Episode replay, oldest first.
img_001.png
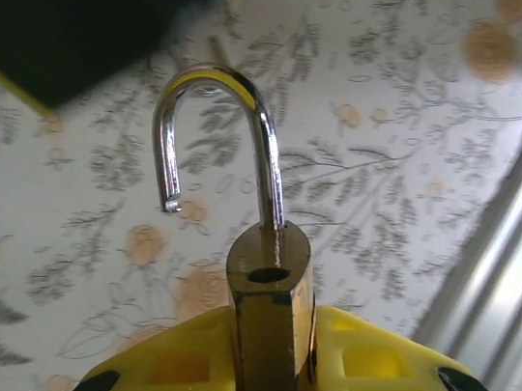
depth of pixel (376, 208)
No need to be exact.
It's 209 millimetres away.
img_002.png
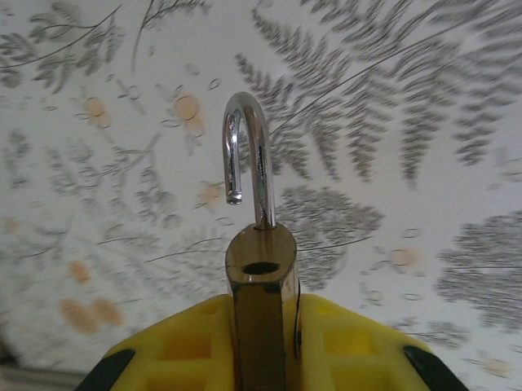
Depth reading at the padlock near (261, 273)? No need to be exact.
About 66 millimetres.
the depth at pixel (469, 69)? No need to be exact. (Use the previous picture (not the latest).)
The depth is 224 millimetres.
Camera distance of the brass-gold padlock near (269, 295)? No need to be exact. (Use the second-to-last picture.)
Somewhere near 63 millimetres.
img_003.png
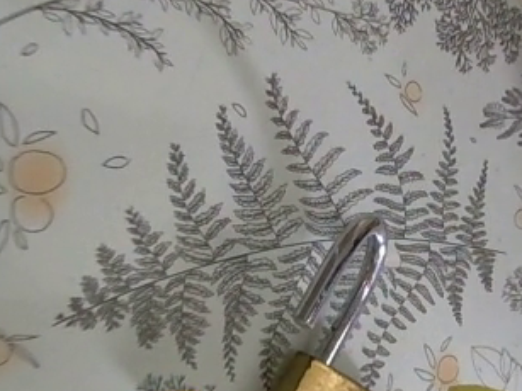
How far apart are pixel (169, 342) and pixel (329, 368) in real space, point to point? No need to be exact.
Close to 46 millimetres.
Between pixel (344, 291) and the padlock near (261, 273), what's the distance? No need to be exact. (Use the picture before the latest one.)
Close to 111 millimetres.
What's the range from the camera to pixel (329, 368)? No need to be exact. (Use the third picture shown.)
That's 191 millimetres.
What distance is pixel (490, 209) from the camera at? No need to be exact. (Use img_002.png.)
I'd say 124 millimetres.
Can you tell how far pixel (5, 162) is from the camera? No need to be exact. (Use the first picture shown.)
The depth is 171 millimetres.
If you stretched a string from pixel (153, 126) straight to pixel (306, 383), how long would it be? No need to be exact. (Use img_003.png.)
~83 millimetres
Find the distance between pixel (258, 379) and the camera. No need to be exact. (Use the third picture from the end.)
I'd estimate 65 millimetres.
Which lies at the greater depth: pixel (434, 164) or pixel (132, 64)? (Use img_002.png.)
It would be pixel (132, 64).
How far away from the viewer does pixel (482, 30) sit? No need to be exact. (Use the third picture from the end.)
Estimated at 227 millimetres.
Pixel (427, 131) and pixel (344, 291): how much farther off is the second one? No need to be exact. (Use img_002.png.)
About 43 millimetres.
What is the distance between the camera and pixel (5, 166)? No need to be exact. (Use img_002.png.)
Estimated at 218 millimetres.
